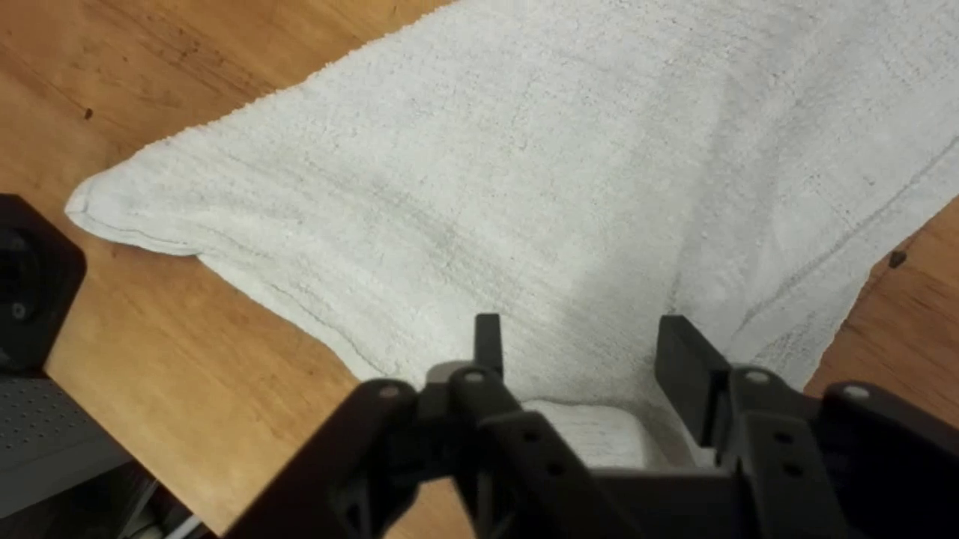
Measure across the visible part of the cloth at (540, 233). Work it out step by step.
Real size: about 36.3 cm
Endpoints: (93, 233), (909, 233)
Size in the image = 909 - 93 = 816 px
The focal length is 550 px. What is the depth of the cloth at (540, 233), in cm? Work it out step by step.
Depth = focal length * real size / size in the image = 550 * 36.3 / 816 = 24.5 cm
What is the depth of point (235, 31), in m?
0.27
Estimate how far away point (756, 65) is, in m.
0.20
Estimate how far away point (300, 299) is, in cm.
26.5
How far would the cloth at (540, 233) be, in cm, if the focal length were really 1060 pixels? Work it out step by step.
Depth = focal length * real size / size in the image = 1060 * 36.3 / 816 = 47.2 cm
